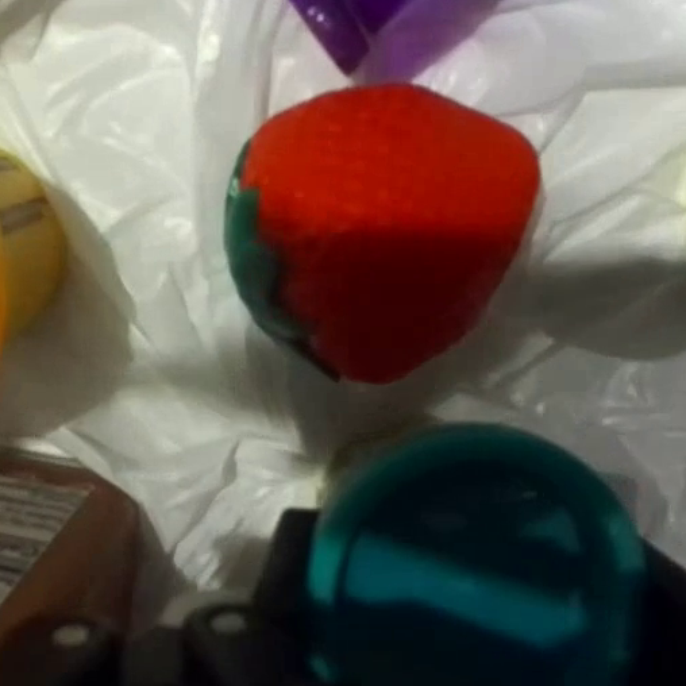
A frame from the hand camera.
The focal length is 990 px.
I'm wondering whether the strawberry is less wide than 100 mm.
(a) Yes
(b) No
-> a
Checking: how far is the strawberry from my camera right now?
(a) 55 mm
(b) 34 mm
(c) 89 mm
(d) 143 mm
-> d
